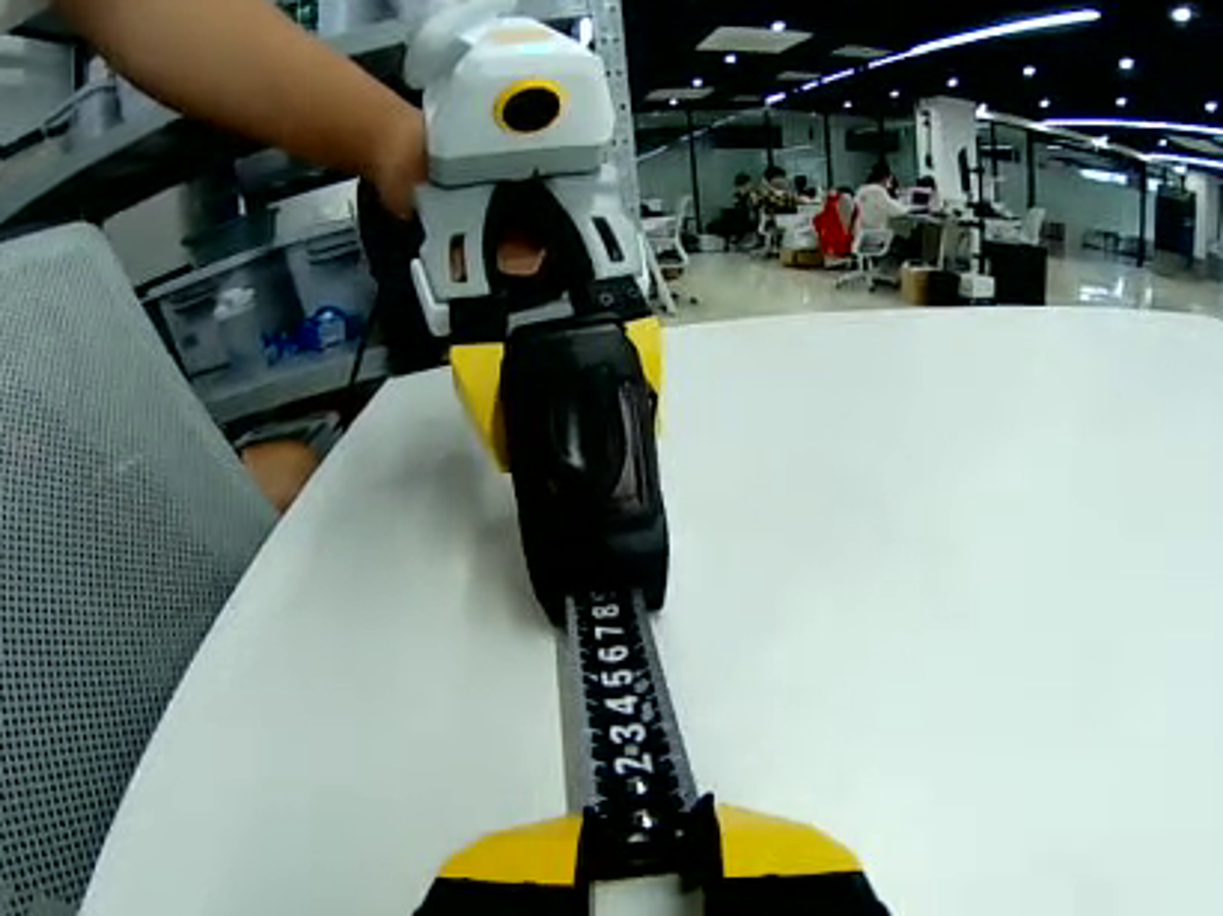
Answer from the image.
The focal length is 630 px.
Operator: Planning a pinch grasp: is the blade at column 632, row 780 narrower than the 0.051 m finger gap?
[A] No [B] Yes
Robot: B
